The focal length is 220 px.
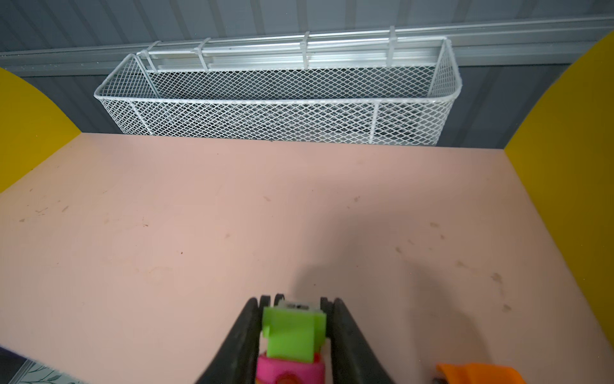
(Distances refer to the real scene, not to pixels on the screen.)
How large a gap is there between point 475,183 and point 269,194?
0.523 feet

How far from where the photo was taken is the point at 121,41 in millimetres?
335

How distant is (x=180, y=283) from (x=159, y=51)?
0.304 meters

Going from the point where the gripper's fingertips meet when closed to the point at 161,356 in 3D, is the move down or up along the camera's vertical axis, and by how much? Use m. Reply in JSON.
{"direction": "down", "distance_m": 0.037}

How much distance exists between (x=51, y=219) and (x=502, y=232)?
0.361 meters

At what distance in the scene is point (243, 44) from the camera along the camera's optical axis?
275 mm

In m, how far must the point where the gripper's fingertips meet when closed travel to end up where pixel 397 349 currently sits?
0.059

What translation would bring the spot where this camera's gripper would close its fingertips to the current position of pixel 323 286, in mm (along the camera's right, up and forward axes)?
(17, -6, 36)

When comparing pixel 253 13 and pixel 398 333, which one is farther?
pixel 253 13

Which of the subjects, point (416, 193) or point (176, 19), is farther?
point (176, 19)

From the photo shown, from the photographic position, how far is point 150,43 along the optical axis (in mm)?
321

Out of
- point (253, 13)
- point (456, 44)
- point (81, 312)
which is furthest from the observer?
point (253, 13)

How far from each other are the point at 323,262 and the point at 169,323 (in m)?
0.099

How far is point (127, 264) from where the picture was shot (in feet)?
0.516

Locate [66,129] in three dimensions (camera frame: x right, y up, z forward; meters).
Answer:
(-0.302, 0.071, 0.283)

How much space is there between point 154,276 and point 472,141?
0.415m

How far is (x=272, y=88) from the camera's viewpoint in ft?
0.993

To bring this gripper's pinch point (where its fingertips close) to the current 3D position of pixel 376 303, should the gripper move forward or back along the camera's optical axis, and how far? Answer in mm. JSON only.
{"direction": "forward", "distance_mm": 26}

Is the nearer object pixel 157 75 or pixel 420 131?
pixel 420 131

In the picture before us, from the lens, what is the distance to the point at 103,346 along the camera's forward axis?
0.125 meters

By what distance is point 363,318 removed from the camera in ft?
0.384

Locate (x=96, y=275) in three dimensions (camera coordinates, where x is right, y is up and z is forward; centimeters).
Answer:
(-14.3, -6.0, 15.5)

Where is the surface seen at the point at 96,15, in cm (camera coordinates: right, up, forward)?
(-29.3, 23.6, 31.6)

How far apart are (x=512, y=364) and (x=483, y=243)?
0.191 ft

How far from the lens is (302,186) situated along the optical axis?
0.600 ft

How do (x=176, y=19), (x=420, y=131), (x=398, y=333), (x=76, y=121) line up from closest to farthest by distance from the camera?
1. (x=398, y=333)
2. (x=420, y=131)
3. (x=176, y=19)
4. (x=76, y=121)

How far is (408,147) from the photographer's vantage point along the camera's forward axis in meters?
0.195
